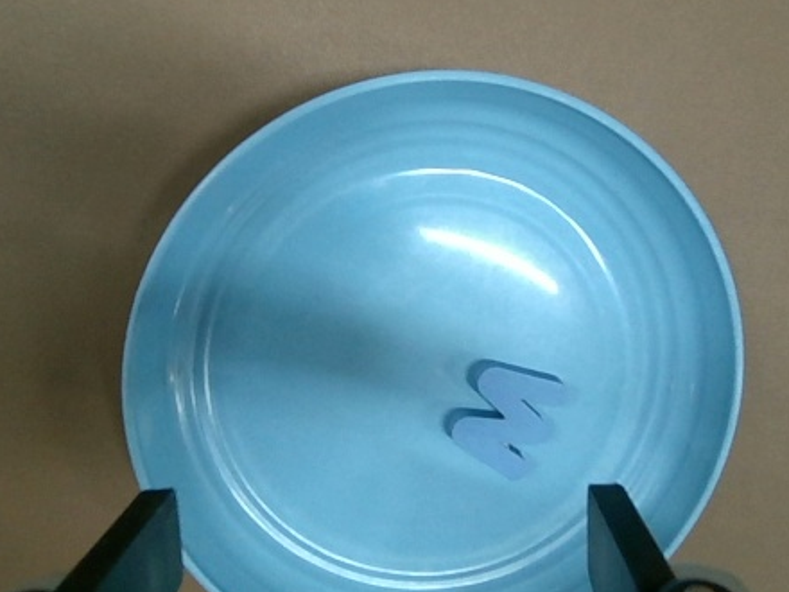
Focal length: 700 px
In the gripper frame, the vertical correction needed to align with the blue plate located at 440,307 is 30 millimeters up.
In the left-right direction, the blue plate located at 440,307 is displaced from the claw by 15 millimeters to the right.
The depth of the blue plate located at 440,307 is 233 millimeters.
